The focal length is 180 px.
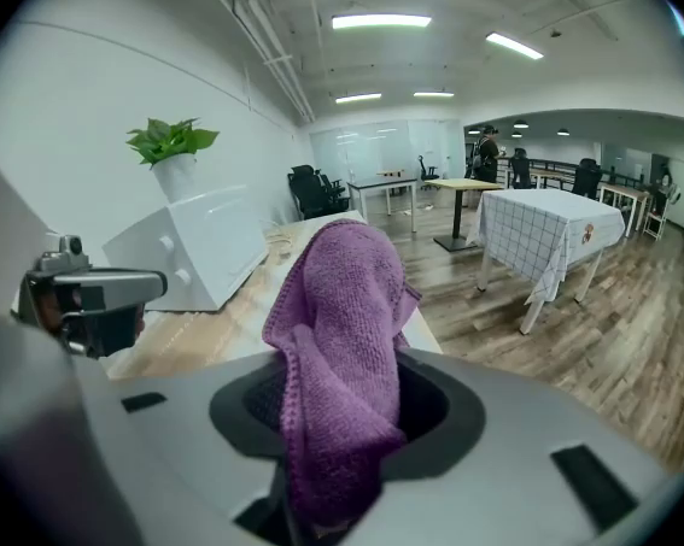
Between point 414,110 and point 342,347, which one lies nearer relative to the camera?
point 342,347

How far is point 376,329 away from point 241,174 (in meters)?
2.229

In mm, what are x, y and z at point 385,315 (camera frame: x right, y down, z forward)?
(18, 18, 75)

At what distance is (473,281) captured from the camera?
1.365 metres

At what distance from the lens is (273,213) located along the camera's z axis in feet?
8.093

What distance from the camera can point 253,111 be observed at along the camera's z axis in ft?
5.965

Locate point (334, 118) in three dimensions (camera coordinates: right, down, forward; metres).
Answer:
(-0.238, -4.580, 4.340)

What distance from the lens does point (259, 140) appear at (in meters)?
2.068

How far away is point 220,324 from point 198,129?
439 mm

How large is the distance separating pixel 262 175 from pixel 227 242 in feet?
7.528

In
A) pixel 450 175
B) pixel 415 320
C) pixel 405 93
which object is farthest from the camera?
pixel 450 175

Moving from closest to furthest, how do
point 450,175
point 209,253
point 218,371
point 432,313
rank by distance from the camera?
point 218,371
point 209,253
point 432,313
point 450,175

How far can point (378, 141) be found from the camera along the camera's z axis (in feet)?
15.162

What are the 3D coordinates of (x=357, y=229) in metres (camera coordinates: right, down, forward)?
(0.009, -0.024, 0.097)

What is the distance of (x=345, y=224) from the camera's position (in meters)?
0.098

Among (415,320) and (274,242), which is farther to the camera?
(274,242)

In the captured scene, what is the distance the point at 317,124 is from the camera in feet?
14.678

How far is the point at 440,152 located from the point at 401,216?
11.675 ft

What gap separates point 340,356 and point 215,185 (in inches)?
69.95

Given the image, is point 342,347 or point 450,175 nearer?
point 342,347

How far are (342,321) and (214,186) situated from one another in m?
1.752

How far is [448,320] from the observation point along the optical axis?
1.129 metres

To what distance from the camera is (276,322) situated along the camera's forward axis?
10.5 centimetres
